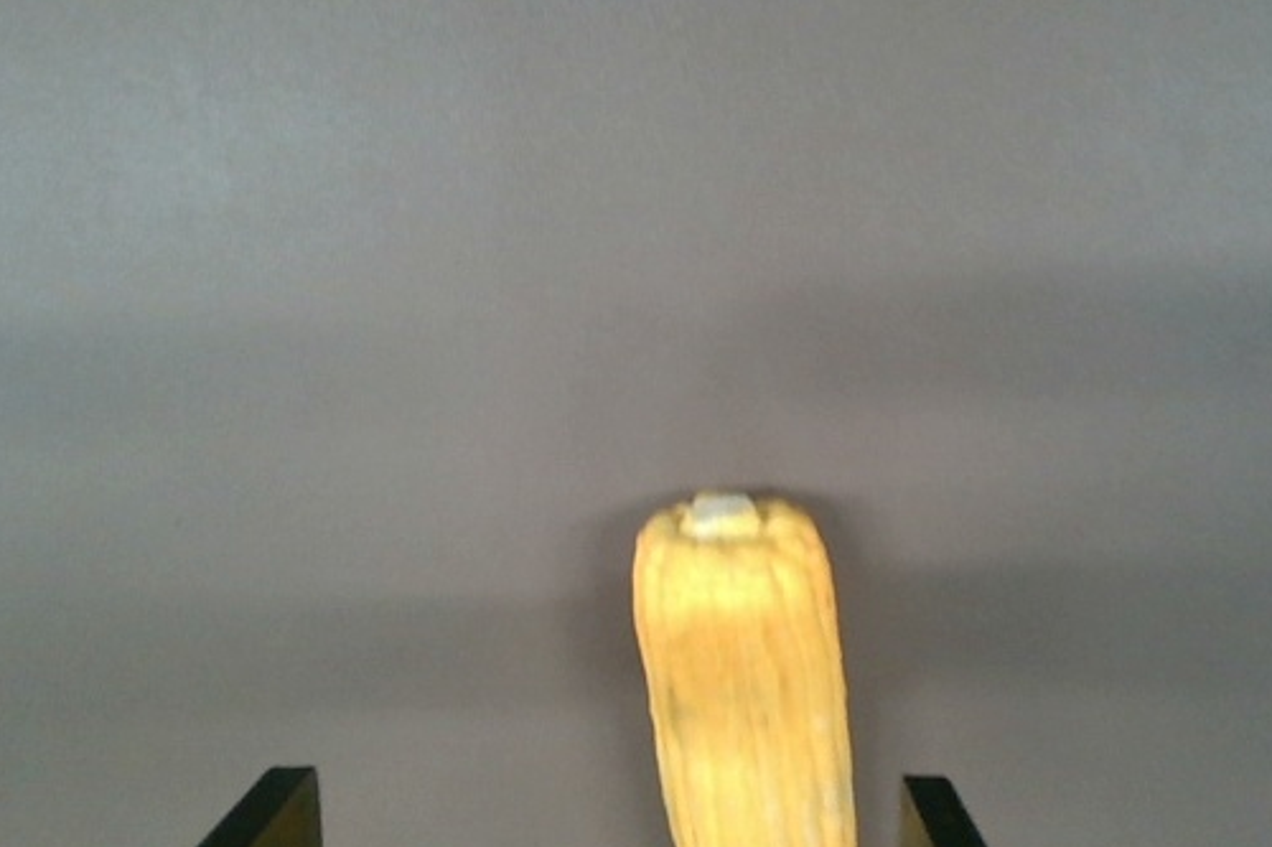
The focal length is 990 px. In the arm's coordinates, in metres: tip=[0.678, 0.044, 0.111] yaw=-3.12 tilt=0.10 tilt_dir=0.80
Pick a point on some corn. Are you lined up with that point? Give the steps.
Corn: at (731, 573)
Where the gripper would land: (656, 632)
Error right in the picture ≈ 0.017 m
Error up in the picture ≈ 0.016 m
Picture right, in the arm's axes = (cos(yaw), sin(yaw)) = (cos(-3.12), sin(-3.12)) = (-1.000, -0.022)
Picture up, in the arm's axes = (-sin(yaw), cos(yaw)) = (0.022, -1.000)
Move = error right * picture right + error up * picture up = 0.017 * (-1.000, -0.022) + 0.016 * (0.022, -1.000) = (-0.017, -0.016) m
Target = tip + move = (0.678, 0.044) + (-0.017, -0.016) = (0.661, 0.028) m
Length of the move = sqrt((-0.017)^2 + (-0.016)^2) = 0.023 m
Lined up (within 0.02 m)? 0.023 >= 0.02, so no
